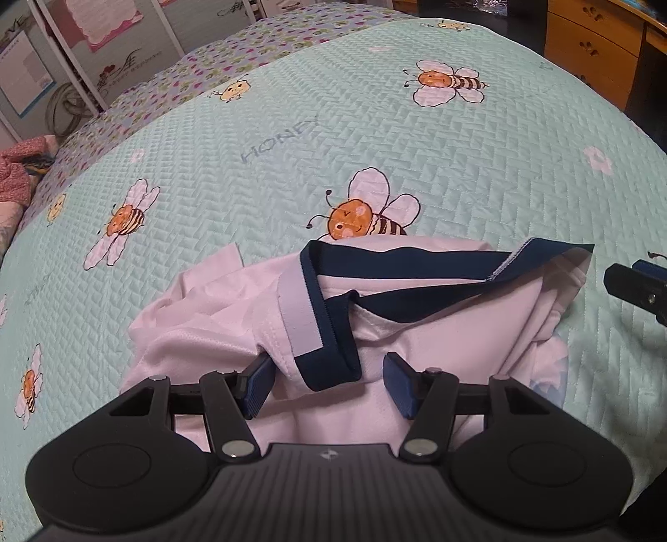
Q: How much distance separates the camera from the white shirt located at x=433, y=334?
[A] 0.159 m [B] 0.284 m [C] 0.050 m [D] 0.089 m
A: A
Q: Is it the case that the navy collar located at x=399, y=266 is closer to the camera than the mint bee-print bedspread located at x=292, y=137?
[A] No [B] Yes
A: B
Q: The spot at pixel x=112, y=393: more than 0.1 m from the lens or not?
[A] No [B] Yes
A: B
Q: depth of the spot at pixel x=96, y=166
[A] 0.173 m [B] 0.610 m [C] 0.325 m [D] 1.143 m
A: B
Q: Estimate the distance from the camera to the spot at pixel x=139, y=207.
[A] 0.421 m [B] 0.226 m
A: A
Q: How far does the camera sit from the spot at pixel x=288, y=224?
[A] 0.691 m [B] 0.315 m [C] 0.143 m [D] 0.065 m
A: B
